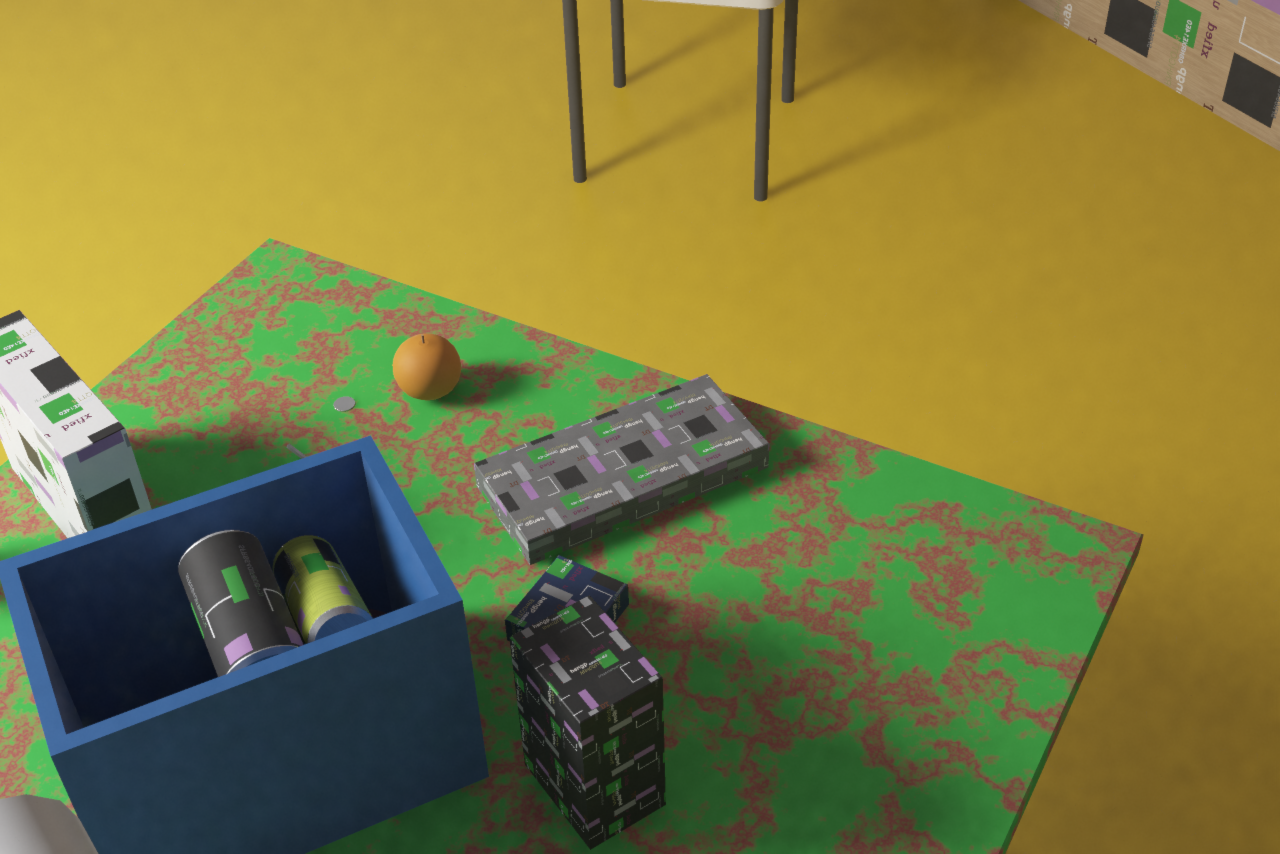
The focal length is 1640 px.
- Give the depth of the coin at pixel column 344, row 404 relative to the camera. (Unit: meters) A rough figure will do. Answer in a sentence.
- The camera is 1.7 m from the coin at pixel column 344, row 404.
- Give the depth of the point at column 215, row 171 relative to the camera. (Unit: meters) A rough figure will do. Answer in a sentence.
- The camera is 3.5 m from the point at column 215, row 171.
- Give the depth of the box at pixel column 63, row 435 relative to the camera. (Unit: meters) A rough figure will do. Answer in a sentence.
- The camera is 1.4 m from the box at pixel column 63, row 435.
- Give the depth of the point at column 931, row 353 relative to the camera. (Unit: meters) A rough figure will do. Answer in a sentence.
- The camera is 3.0 m from the point at column 931, row 353.
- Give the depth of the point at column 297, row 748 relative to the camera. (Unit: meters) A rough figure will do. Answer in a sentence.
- The camera is 1.2 m from the point at column 297, row 748.
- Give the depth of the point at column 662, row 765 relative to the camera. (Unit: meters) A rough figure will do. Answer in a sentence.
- The camera is 1.3 m from the point at column 662, row 765.
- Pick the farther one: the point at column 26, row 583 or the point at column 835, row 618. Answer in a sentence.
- The point at column 835, row 618 is more distant.
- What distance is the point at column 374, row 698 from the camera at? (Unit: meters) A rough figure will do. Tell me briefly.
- Depth: 1.2 m.
